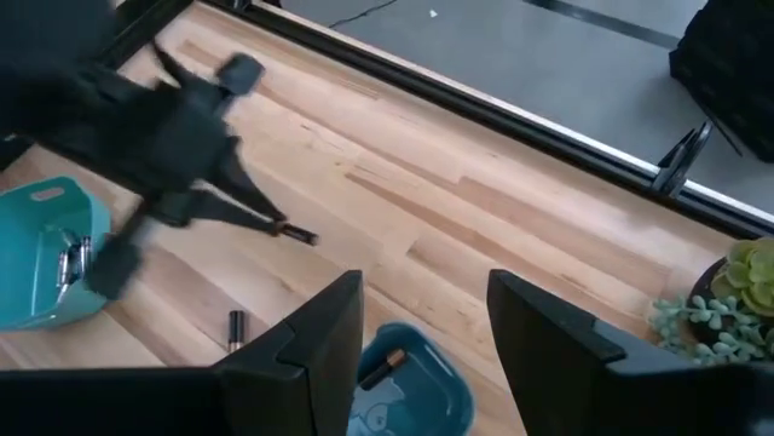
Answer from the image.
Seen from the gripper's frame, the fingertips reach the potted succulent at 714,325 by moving twenty-four centimetres right, thirteen centimetres down and sixteen centimetres forward.
